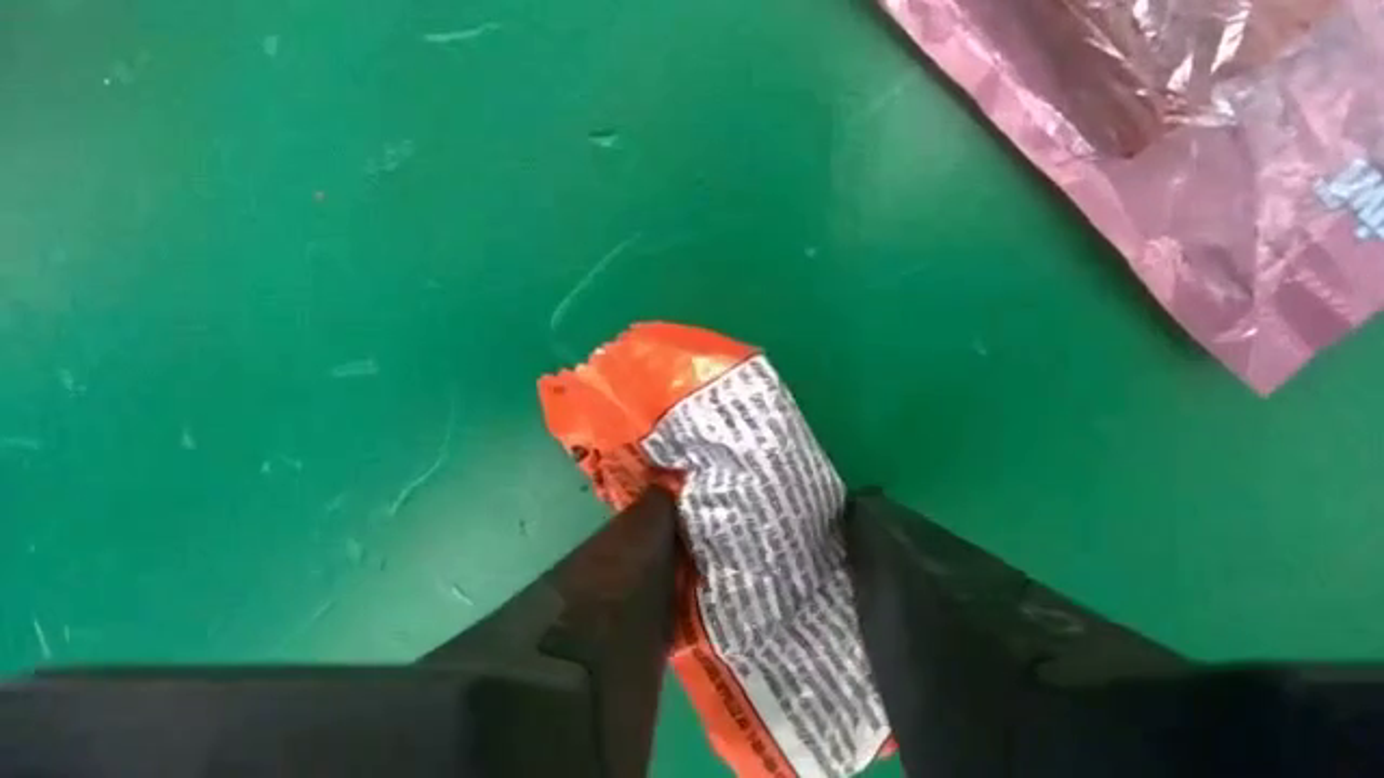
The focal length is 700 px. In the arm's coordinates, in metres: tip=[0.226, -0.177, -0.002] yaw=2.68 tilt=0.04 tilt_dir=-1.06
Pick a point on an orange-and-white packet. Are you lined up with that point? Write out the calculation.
Orange-and-white packet: pixel (736, 519)
Where the gripper would land: (762, 517)
Gap right in the picture ≈ -0.004 m
Gap up in the picture ≈ 0.008 m
Picture right, in the arm's axes = (cos(yaw), sin(yaw)) = (cos(2.68), sin(2.68)) = (-0.895, 0.445)
Picture up, in the arm's axes = (-sin(yaw), cos(yaw)) = (-0.445, -0.895)
Move = gap right × picture right + gap up × picture up = -0.004 × (-0.895, 0.445) + 0.008 × (-0.445, -0.895) = (0.000, -0.009) m
Target = tip + move = (0.226, -0.177) + (0.000, -0.009) = (0.226, -0.186) m
Distance to move = √(0.000² + (-0.009)²) = 0.009 m
Lined up (within 0.02 m)? 0.009 < 0.02, so yes
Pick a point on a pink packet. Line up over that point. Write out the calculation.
Pink packet: pixel (1168, 152)
Where the gripper would land: (762, 517)
Gap right in the picture ≈ 0.051 m
Gap up in the picture ≈ 0.054 m
Picture right, in the arm's axes = (cos(yaw), sin(yaw)) = (cos(2.68), sin(2.68)) = (-0.895, 0.445)
Picture up, in the arm's axes = (-sin(yaw), cos(yaw)) = (-0.445, -0.895)
Move = gap right × picture right + gap up × picture up = 0.051 × (-0.895, 0.445) + 0.054 × (-0.445, -0.895) = (-0.070, -0.026) m
Target = tip + move = (0.226, -0.177) + (-0.070, -0.026) = (0.156, -0.203) m
Distance to move = √((-0.070)² + (-0.026)²) = 0.075 m
Lined up before the move (within 0.02 m)? 0.075 ≥ 0.02, so no
